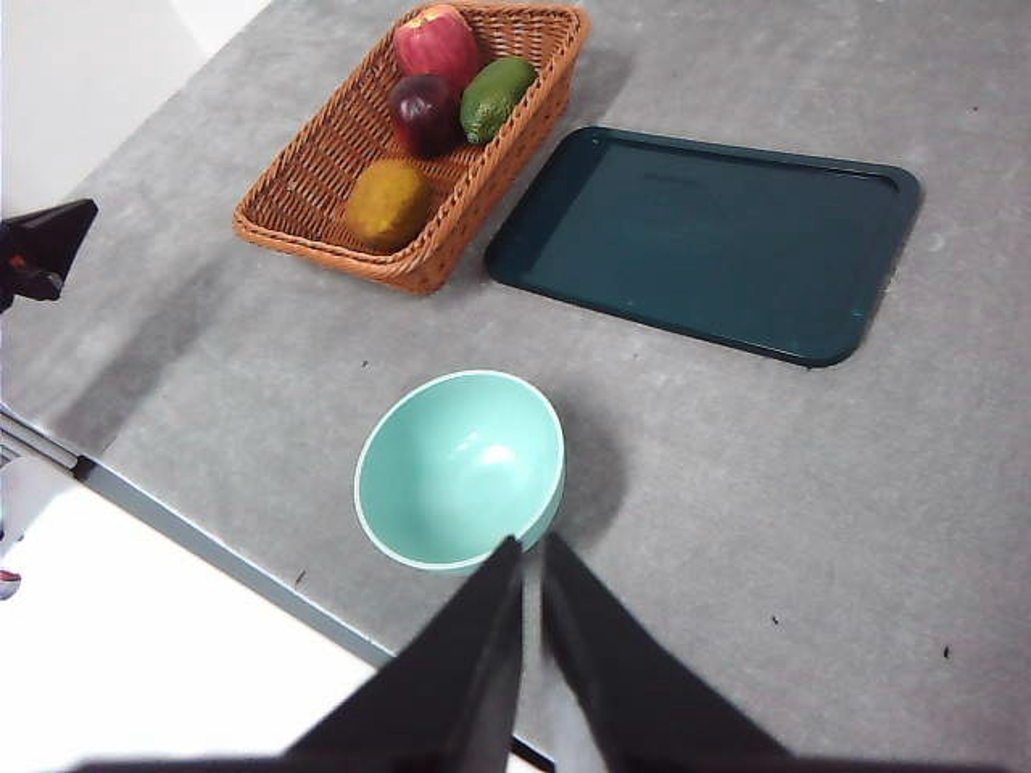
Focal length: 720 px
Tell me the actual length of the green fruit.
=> 72 millimetres
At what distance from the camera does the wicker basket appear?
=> 590 millimetres
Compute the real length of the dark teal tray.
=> 266 millimetres
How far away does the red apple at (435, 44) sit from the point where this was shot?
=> 595 millimetres
